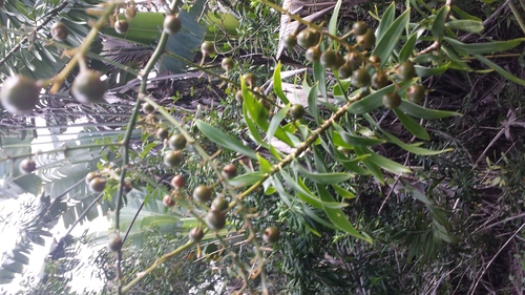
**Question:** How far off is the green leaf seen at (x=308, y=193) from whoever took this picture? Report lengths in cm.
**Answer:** ~49.6 cm.

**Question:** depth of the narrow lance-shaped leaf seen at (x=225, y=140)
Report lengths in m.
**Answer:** ~0.534 m.

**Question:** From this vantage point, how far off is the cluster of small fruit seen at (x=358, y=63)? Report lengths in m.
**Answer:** ~0.441 m.

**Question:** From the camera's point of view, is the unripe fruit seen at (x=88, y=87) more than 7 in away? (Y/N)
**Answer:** Y.

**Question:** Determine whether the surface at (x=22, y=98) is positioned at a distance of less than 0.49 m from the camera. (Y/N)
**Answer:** Y.

